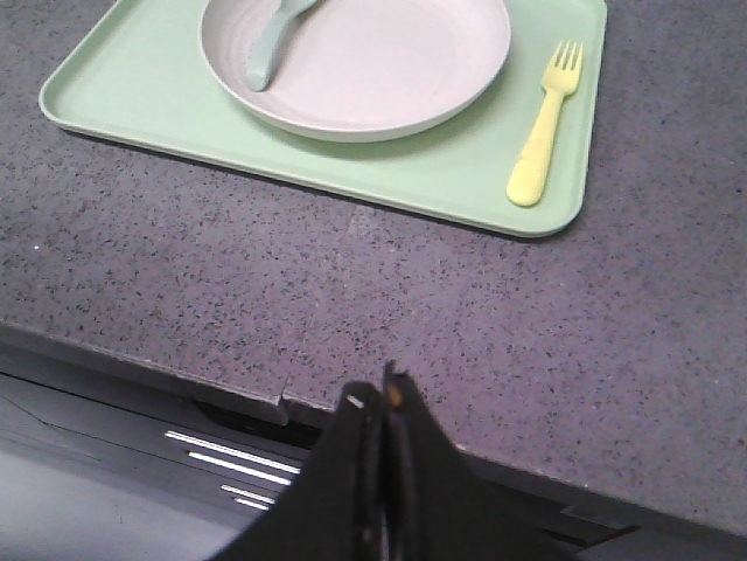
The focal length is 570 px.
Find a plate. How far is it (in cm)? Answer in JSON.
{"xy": [371, 70], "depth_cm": 43.1}
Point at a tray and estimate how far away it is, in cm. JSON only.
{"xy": [135, 84], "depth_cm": 42.4}
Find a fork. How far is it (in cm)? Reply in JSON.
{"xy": [525, 189], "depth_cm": 36.3}
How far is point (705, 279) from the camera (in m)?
0.340
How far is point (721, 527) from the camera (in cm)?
26.8
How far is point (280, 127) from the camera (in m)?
0.382
